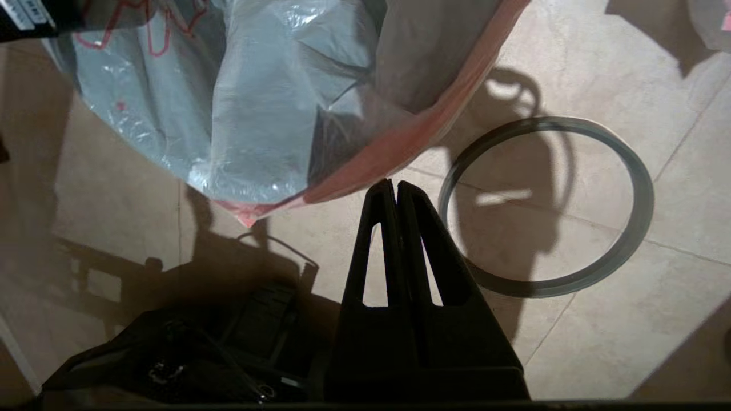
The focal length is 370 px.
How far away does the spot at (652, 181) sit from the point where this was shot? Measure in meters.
Measured from the camera, the spot at (652, 181) is 0.432 m away.
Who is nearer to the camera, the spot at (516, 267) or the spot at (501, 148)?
Comparing the spot at (516, 267) with the spot at (501, 148), the nearer to the camera is the spot at (501, 148).
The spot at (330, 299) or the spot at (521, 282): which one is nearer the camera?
Looking at the spot at (330, 299) and the spot at (521, 282), what sits nearer the lens is the spot at (521, 282).
